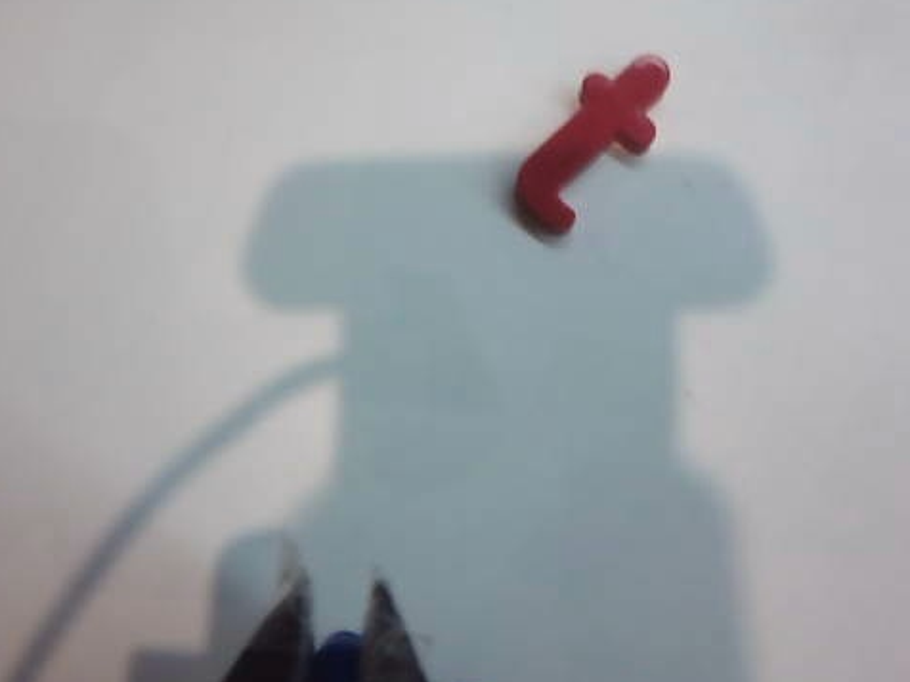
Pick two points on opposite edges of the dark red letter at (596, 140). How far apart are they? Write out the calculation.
True span ≈ 3.4 cm
Endpoints: (532, 229), (656, 58)
Span in the image = sqrt((656 - 532)^2 + (229 - 58)^2) = 211 px
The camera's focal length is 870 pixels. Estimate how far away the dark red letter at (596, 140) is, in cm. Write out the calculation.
Distance from the camera = focal length * true span / span in the image = 870 * 3.4 / 211 = 14.0 cm
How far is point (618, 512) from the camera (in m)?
0.14
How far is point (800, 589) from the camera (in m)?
0.13
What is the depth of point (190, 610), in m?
0.14
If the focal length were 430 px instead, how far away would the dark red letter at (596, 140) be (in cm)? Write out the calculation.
Distance from the camera = focal length * true span / span in the image = 430 * 3.4 / 211 = 6.9 cm
